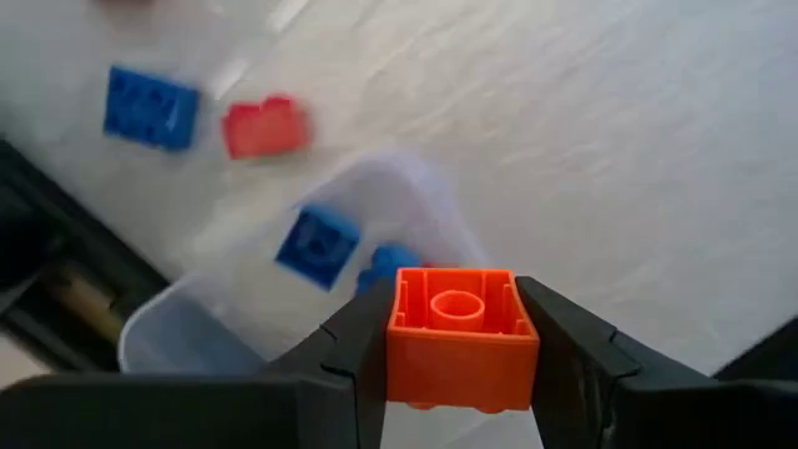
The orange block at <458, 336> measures 1.2in across.
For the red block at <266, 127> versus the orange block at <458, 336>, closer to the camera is the orange block.
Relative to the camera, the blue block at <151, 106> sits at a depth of 7.1in.
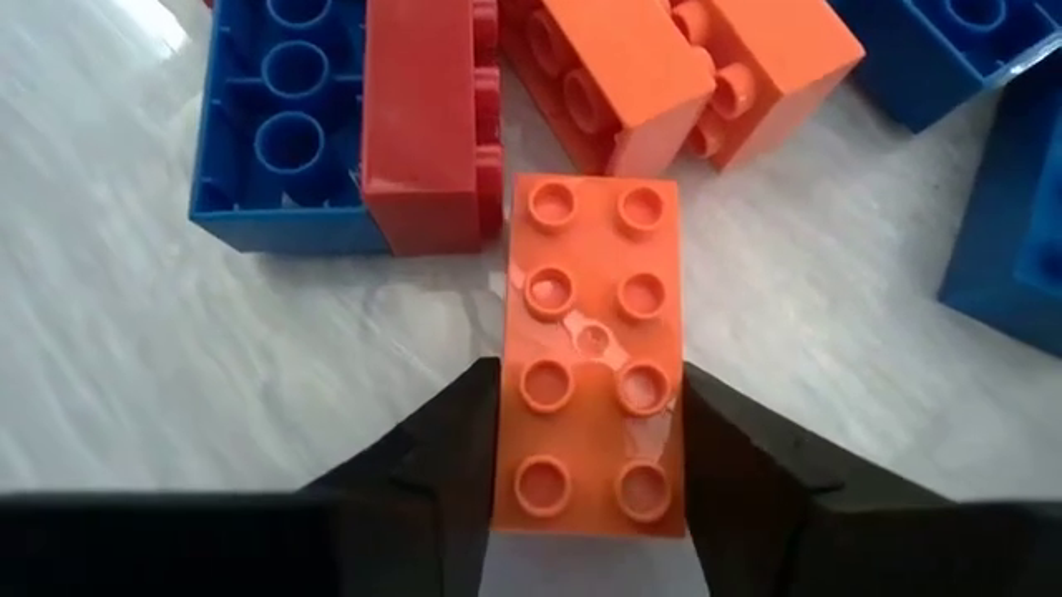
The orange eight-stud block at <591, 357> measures 1.2in across.
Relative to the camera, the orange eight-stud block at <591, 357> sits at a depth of 3.7in.
